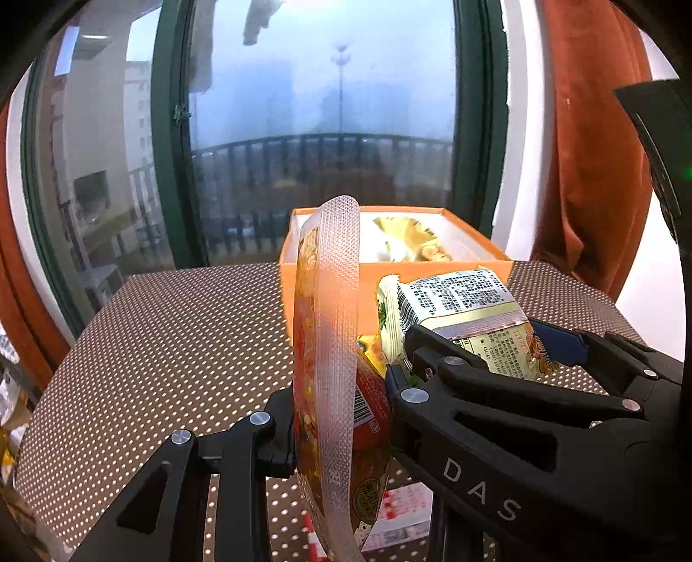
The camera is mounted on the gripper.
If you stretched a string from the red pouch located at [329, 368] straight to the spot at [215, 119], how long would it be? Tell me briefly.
The distance is about 28.9 inches.
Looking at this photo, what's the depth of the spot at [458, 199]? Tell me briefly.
Depth: 25.9 inches.
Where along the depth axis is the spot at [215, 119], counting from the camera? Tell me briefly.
Looks like 19.7 inches.
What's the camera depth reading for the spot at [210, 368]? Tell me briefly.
It's 11.5 inches away.
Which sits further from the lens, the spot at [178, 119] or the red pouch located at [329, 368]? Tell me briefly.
The spot at [178, 119] is further.
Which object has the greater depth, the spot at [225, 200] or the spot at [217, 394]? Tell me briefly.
It's the spot at [225, 200].
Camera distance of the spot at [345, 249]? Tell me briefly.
Around 2.7 inches.
